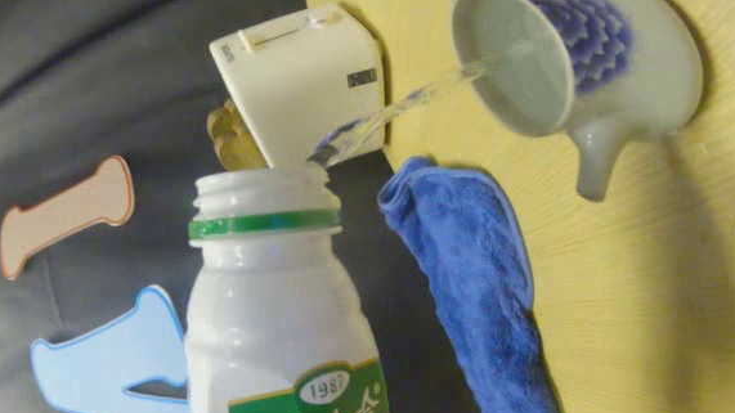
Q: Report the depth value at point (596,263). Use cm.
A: Point (596,263) sits about 24.4 centimeters away.
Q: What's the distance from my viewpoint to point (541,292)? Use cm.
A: Approximately 32.9 centimeters.
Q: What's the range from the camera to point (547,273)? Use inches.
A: It's 12.3 inches away.
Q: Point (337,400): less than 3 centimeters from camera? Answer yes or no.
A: no
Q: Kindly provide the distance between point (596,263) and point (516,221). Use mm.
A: Approximately 92 millimeters.
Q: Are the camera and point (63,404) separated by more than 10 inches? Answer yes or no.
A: yes
